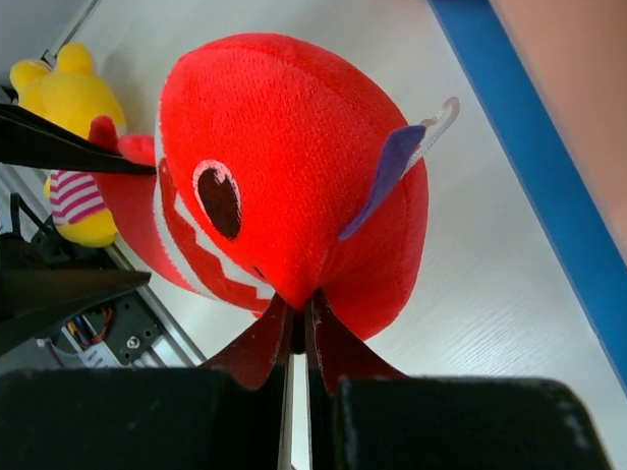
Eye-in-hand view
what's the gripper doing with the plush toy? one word Grasping
Estimate depth: the red shark at (292,153). about 110 mm
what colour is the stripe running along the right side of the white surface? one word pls Blue
So how far away from us is point (426,58) in this picture? about 362 mm
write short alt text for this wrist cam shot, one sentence A dark gripper pinches a red plush toy above a white surface, with a yellow plush toy off to the left.
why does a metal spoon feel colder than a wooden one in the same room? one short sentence Metal conducts heat away from your hand faster than wood does.
Can you tell how far point (18,141) is from the camera? about 161 mm
closer to camera: point (416,348) or point (131,307)? point (416,348)
